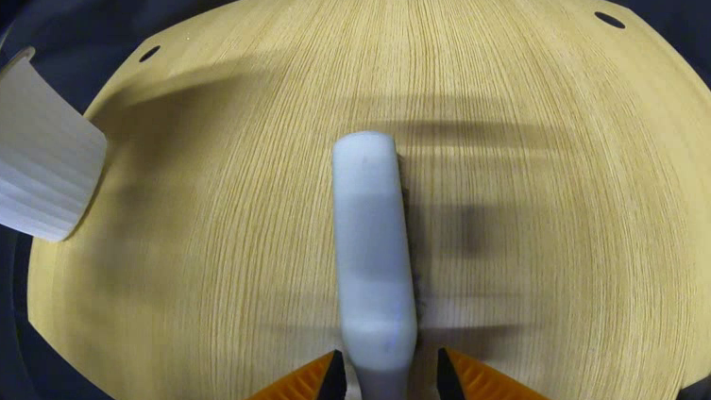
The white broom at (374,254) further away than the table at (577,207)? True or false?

false

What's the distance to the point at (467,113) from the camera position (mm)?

206mm

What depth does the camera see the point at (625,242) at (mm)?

142mm

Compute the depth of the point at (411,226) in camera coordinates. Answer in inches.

6.9in

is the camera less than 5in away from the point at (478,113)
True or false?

false

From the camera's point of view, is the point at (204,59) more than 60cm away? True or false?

false

